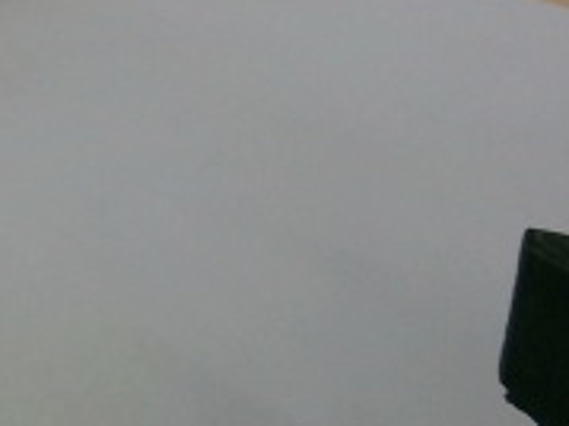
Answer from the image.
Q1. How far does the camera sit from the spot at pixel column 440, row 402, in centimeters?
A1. It's roughly 21.5 cm from the lens.

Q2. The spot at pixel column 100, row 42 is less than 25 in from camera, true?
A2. yes

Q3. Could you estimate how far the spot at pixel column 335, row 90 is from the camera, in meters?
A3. The camera is 0.326 m from the spot at pixel column 335, row 90.

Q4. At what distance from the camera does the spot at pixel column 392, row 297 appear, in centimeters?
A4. Looks like 24.1 cm.

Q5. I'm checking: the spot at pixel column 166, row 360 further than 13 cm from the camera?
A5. yes

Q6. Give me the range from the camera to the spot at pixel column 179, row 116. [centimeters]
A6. It's 30.9 cm away.

